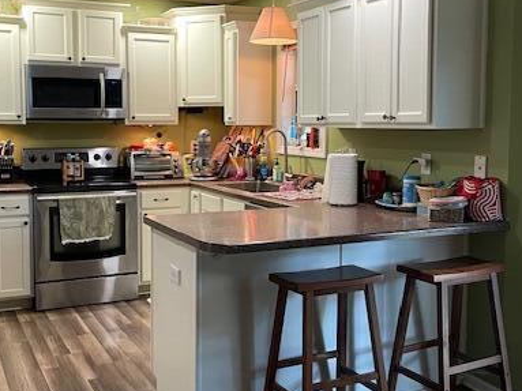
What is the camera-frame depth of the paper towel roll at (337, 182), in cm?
379.3
